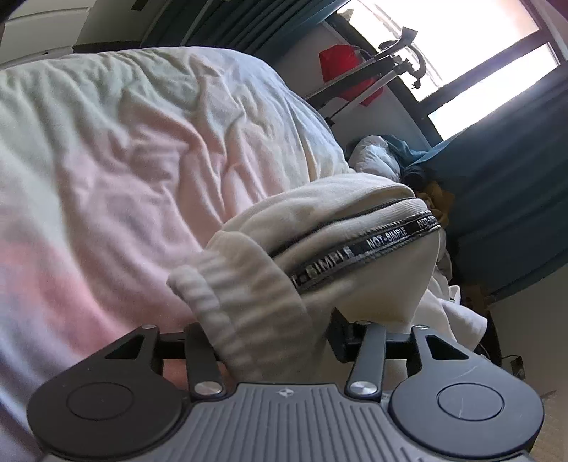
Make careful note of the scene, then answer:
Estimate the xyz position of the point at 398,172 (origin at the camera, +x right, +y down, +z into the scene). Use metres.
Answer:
(0.542, -0.361, 1.156)

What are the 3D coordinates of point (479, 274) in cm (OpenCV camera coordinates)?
(142.8, 19.1, 157.3)

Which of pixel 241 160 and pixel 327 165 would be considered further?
pixel 327 165

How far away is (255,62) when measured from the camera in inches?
16.04

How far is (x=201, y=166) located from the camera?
0.701 feet

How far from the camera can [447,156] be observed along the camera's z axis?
1.17 meters

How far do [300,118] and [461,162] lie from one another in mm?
1248

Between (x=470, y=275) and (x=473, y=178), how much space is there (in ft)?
2.46

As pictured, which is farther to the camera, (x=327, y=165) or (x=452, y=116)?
(x=452, y=116)

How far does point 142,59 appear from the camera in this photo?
211 millimetres

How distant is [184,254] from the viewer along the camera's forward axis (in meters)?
0.17

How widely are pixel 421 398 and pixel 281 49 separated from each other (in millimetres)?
1635

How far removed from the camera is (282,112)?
36.6cm

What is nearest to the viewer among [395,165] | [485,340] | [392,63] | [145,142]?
[145,142]

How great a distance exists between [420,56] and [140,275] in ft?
4.10

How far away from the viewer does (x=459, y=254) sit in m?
1.55

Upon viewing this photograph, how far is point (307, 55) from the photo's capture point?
121.8cm

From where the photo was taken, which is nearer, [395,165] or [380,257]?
[380,257]

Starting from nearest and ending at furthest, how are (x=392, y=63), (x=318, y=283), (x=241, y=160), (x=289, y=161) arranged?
(x=318, y=283) < (x=241, y=160) < (x=289, y=161) < (x=392, y=63)

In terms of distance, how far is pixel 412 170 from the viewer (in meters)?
1.14

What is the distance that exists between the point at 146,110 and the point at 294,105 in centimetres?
31.5

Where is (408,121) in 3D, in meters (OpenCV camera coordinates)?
(0.708, -0.729, 1.291)

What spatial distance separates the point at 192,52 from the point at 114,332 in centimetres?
35.8
